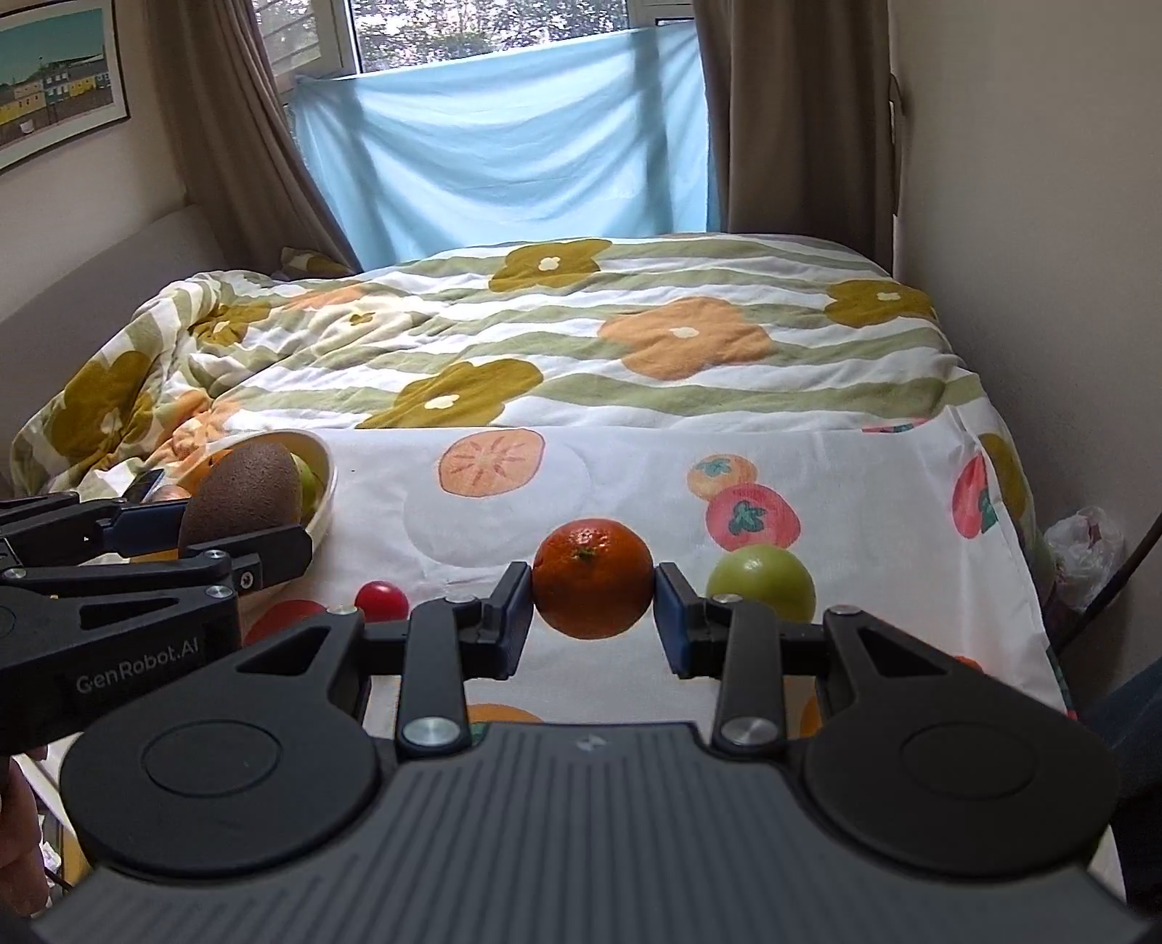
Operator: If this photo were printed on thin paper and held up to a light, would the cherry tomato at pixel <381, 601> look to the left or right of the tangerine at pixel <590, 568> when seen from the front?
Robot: left
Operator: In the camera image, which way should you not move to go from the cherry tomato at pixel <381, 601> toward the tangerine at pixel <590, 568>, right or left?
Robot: left
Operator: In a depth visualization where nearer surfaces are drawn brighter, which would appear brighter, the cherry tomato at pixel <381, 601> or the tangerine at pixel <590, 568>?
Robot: the tangerine
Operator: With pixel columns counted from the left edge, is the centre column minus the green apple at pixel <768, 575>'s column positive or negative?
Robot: negative
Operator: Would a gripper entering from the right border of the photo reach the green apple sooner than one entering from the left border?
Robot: yes
